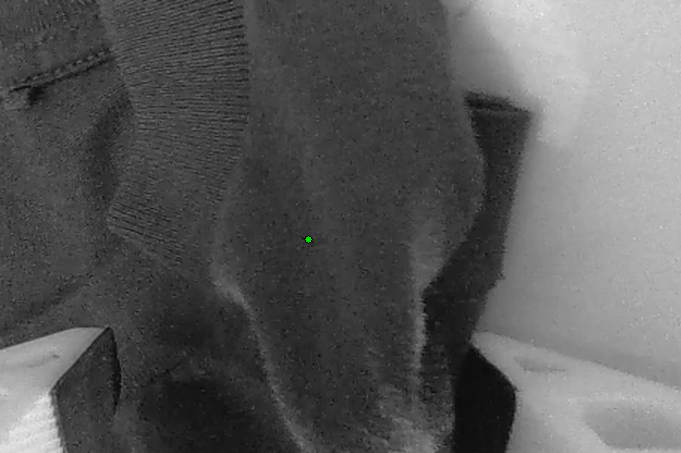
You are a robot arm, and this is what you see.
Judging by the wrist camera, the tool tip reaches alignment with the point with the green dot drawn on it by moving up.
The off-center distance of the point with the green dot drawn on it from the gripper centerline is 0.3 cm right.
